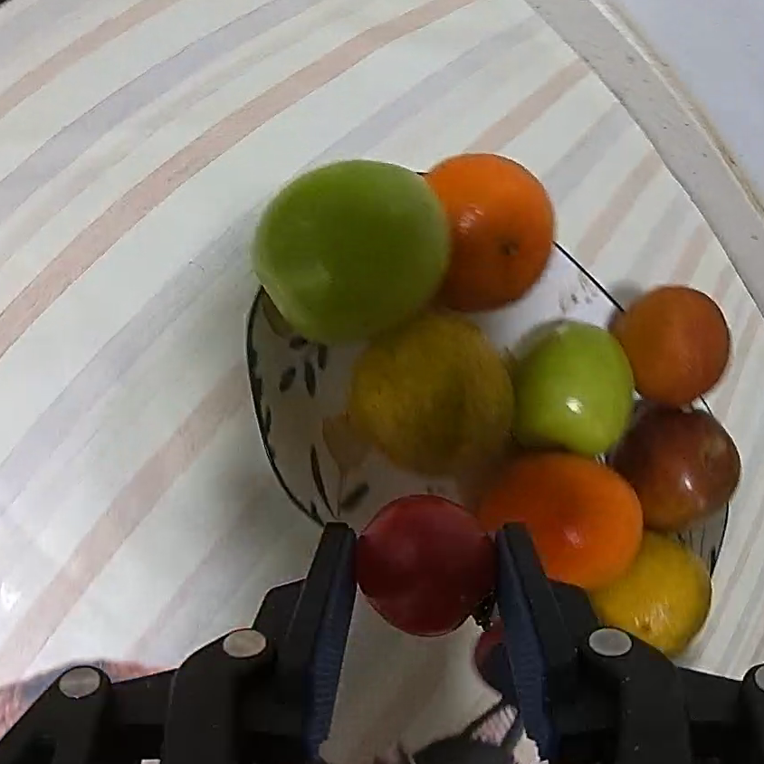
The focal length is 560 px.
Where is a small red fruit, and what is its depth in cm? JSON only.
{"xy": [427, 563], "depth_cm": 10.8}
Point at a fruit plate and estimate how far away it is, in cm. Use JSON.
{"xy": [287, 403], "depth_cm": 19.0}
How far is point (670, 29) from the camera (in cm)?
26.3
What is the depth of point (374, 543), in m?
0.11
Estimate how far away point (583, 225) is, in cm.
29.0
